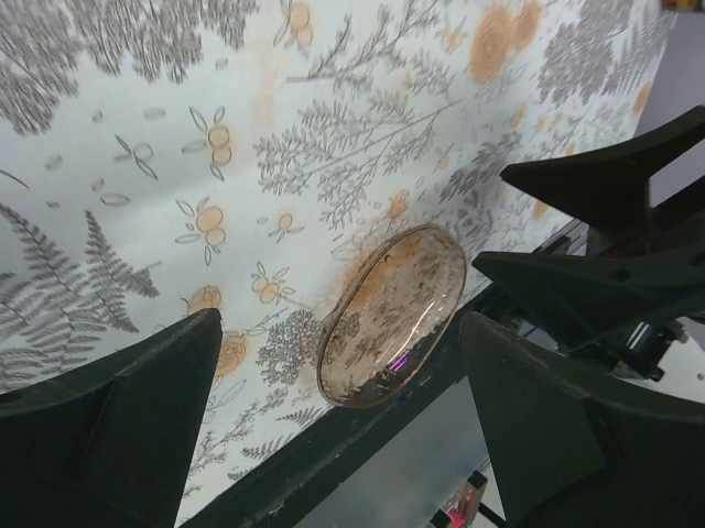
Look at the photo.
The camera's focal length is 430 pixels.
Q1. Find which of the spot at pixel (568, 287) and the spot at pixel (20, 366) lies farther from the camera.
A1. the spot at pixel (568, 287)

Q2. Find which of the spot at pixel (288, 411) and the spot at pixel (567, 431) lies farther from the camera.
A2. the spot at pixel (288, 411)

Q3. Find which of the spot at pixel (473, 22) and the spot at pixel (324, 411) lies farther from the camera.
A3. the spot at pixel (324, 411)

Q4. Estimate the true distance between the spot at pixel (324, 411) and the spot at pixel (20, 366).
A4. about 21.5 centimeters

